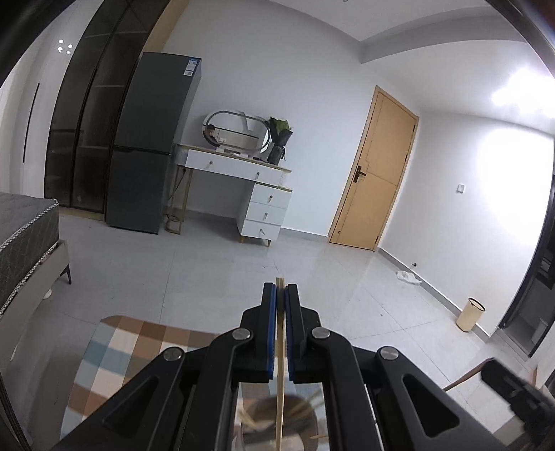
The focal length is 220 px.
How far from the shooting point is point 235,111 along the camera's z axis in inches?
72.24

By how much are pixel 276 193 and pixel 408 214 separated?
6.518 ft

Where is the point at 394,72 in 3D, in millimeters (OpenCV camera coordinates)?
(1394, -1872, 1901)

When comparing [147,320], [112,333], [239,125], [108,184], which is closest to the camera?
[112,333]

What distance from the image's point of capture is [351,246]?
292.0 centimetres

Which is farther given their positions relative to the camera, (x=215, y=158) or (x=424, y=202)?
(x=424, y=202)

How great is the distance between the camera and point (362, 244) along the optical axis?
2970 millimetres

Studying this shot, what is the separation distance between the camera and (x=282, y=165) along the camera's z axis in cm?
222.9

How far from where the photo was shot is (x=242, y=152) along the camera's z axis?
6.567 ft

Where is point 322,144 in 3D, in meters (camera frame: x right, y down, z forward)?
(0.487, -0.885, 2.259)

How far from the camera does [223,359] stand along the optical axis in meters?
0.062

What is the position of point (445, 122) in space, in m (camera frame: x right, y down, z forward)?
(2.246, -1.431, 2.086)

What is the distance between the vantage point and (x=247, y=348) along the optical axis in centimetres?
7.2

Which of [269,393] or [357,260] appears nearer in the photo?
[269,393]

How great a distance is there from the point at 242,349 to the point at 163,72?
175.9 centimetres

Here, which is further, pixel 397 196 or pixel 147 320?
pixel 397 196

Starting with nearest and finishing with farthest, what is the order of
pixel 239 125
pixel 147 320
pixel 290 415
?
pixel 290 415 < pixel 147 320 < pixel 239 125

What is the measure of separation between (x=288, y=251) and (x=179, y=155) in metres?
1.302

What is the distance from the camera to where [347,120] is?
2.230m

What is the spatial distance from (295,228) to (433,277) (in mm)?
1823

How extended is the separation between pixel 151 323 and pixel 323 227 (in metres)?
2.411

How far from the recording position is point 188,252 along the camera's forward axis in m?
1.503

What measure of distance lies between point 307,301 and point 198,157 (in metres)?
1.274
